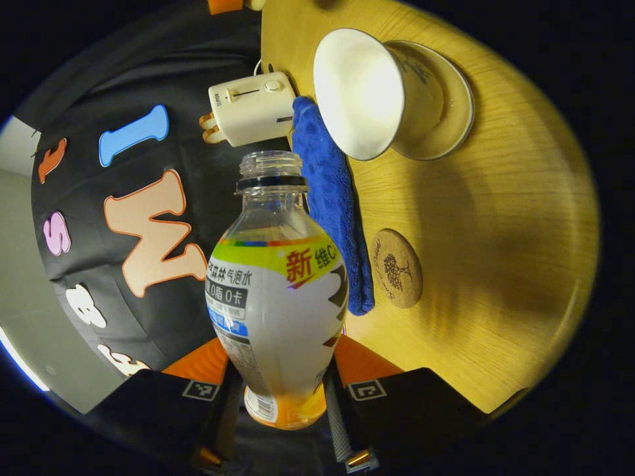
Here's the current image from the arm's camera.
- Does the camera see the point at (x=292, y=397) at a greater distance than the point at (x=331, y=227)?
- no
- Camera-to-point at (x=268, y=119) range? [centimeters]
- 39.8 centimeters
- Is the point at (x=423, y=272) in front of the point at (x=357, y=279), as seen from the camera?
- yes
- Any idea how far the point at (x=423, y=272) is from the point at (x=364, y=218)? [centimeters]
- 13.1 centimeters
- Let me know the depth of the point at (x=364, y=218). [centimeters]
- 29.8 centimeters
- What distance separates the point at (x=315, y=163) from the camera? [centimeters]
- 31.8 centimeters
